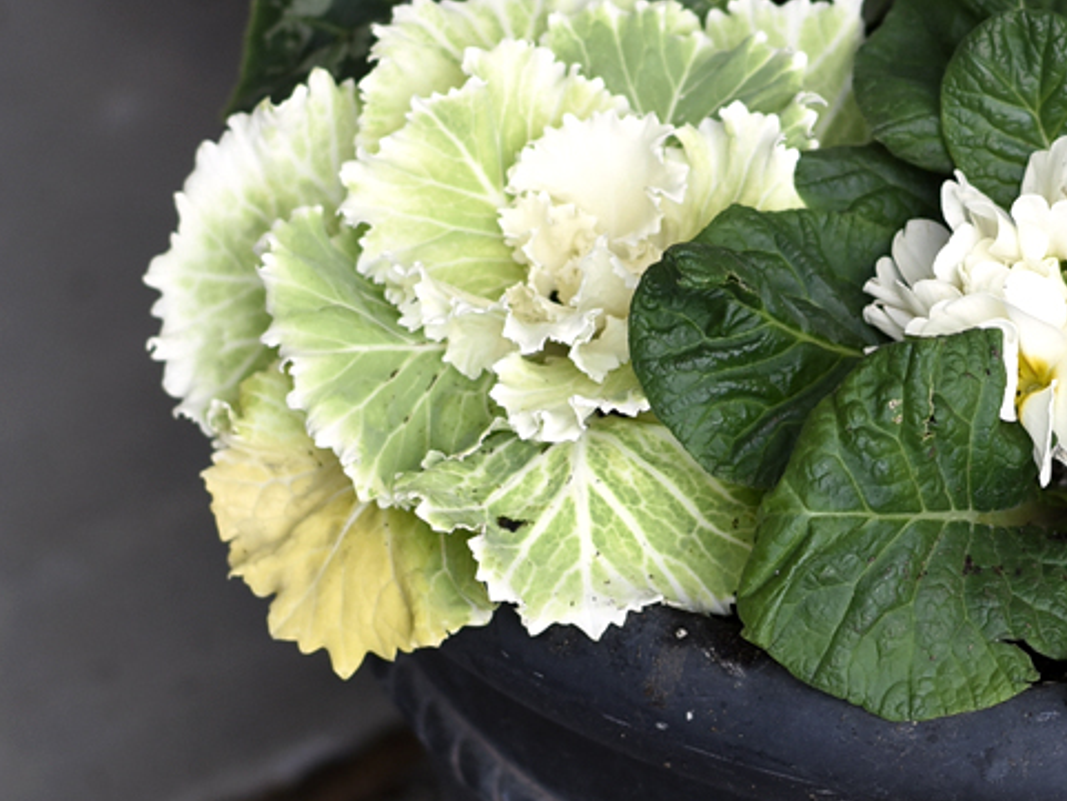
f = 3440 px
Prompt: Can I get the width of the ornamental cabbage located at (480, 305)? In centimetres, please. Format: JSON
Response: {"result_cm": 17.3}

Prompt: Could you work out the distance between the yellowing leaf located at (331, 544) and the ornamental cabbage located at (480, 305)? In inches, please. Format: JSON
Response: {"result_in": 2.6}

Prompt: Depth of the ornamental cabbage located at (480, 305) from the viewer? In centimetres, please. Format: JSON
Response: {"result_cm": 79.2}

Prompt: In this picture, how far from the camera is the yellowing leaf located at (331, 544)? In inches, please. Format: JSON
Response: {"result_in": 31.5}

